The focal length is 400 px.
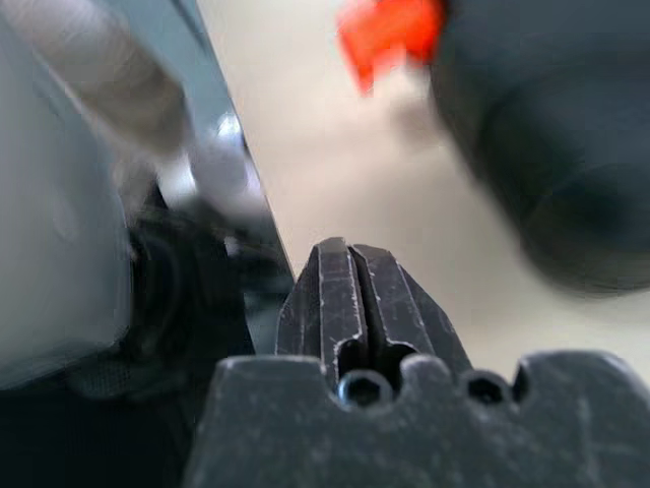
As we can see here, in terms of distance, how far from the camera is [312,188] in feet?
0.646

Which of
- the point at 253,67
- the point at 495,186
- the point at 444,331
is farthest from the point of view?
the point at 253,67

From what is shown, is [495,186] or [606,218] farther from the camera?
[495,186]

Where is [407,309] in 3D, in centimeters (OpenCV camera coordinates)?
(1.5, 1.1, 6.8)

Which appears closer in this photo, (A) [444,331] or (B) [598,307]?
(A) [444,331]

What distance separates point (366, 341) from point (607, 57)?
0.129 metres

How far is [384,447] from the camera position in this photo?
0.140 feet

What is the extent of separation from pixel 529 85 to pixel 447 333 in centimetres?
10.9

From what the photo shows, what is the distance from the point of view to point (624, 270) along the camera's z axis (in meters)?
0.137

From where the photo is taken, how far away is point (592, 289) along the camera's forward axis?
0.148 m

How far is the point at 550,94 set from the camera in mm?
131

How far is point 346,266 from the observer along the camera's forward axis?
0.250ft

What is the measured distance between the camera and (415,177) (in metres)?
0.183

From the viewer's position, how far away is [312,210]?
0.192 meters

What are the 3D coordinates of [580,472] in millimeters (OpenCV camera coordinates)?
(26, 23, 40)

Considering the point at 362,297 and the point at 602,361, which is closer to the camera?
the point at 602,361

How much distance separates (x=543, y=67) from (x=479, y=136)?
30 millimetres

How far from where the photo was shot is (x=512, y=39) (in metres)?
0.140

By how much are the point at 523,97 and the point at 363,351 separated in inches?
4.62

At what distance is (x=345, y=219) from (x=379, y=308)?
0.120 m

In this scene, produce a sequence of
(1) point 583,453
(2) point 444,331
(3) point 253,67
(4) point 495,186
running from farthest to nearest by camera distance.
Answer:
(3) point 253,67
(4) point 495,186
(2) point 444,331
(1) point 583,453

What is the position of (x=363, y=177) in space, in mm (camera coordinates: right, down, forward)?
(20, -31, 191)
